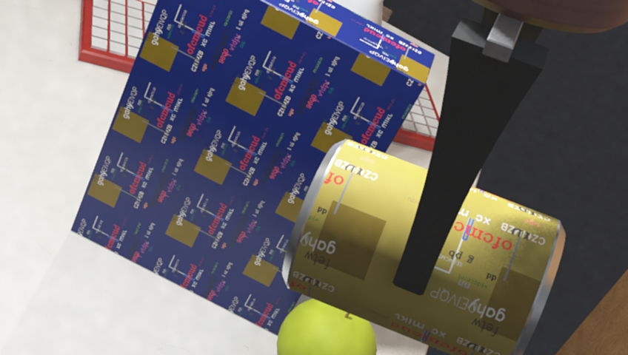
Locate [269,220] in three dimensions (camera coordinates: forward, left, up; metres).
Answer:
(0.801, 0.034, -0.033)

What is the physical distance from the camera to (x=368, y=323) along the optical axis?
817 millimetres

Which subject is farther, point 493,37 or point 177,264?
point 177,264

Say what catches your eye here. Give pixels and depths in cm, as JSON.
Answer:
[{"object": "can", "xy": [468, 275], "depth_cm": 42.6}]

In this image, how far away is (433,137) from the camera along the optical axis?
118.6cm

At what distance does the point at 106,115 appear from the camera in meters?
0.992

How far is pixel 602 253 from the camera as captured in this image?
2667mm

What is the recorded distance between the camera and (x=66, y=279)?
814 mm

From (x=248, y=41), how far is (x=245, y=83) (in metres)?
0.034

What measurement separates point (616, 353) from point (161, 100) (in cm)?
83.7

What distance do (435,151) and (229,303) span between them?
1.632 ft

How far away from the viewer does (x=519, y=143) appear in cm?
293.2

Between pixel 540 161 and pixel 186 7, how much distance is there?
2299 millimetres

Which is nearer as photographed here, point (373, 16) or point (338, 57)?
point (338, 57)

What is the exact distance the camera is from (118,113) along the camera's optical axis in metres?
0.782

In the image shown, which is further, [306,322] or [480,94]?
[306,322]

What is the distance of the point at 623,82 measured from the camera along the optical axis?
3.574m

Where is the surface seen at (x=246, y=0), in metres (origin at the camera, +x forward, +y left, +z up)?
(0.707, 0.046, 0.122)
